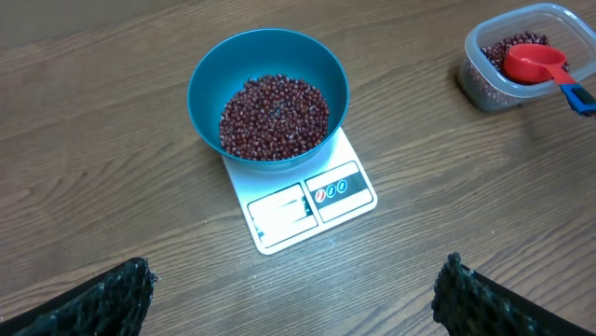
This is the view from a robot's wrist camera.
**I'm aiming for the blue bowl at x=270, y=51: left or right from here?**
left

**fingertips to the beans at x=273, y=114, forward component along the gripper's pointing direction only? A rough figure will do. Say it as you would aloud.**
twenty-nine centimetres

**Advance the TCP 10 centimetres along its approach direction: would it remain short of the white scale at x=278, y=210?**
yep

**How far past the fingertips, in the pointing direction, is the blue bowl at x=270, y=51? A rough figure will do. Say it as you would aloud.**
thirty-two centimetres

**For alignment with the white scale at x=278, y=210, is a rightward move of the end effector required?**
nope

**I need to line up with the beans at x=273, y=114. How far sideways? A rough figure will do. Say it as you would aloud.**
three centimetres to the left

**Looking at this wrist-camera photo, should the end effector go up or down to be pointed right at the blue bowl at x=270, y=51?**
up

